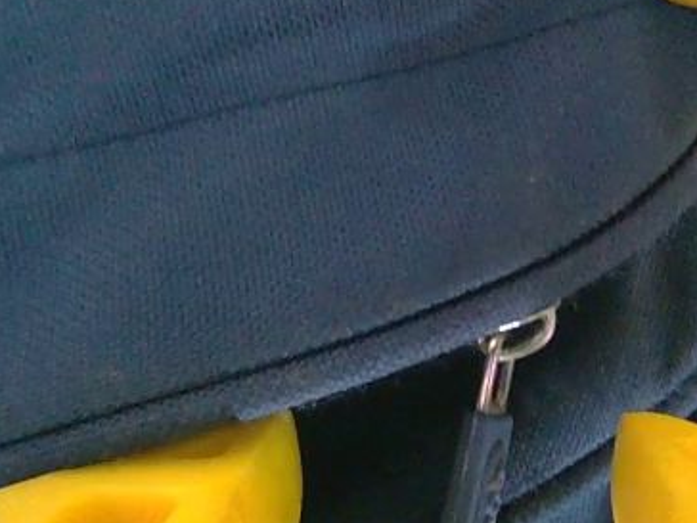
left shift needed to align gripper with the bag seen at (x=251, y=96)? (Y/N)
Y.

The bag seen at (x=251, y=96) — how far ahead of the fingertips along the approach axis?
It's 11 millimetres.

